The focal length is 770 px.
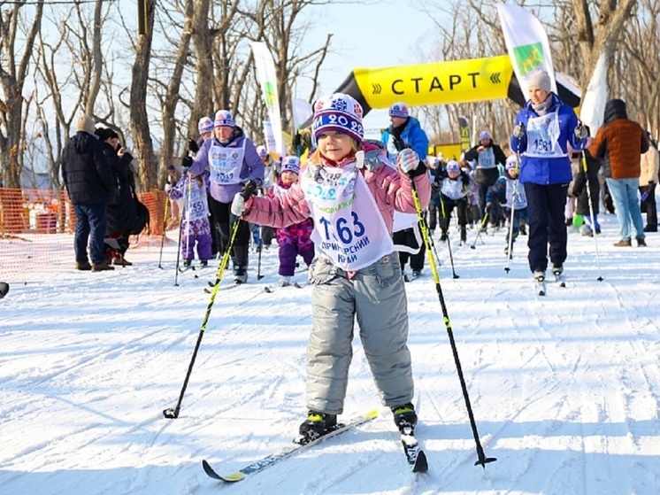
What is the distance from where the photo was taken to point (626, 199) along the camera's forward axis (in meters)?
11.7

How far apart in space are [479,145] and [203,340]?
34.6 feet

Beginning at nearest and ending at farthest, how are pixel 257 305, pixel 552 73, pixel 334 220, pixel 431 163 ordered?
pixel 334 220 → pixel 257 305 → pixel 552 73 → pixel 431 163

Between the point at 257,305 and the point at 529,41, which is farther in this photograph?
the point at 529,41

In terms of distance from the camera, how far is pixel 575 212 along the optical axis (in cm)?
1530

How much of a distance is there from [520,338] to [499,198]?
10680 millimetres

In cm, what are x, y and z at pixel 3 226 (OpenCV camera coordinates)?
(-601, -39, 1410)

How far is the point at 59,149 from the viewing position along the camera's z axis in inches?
1518

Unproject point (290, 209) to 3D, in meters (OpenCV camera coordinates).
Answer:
(-0.20, -0.19, 3.82)

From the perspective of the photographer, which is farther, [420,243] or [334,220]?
[420,243]

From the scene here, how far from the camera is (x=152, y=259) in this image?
12.6 metres

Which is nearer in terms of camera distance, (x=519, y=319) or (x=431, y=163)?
(x=519, y=319)

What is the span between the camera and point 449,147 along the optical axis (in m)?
37.1

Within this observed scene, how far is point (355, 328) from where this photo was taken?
18.9ft

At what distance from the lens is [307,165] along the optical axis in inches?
145

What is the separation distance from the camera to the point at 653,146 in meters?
13.9

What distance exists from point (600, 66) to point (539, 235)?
944 centimetres

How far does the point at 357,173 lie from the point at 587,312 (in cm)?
364

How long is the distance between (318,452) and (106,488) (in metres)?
0.90

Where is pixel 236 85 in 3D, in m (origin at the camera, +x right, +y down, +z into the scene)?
(-4.20, -7.28, 34.41)

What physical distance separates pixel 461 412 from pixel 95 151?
25.2ft

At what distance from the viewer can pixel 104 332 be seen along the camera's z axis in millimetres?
6117

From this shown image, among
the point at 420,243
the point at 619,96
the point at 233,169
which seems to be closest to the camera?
the point at 420,243
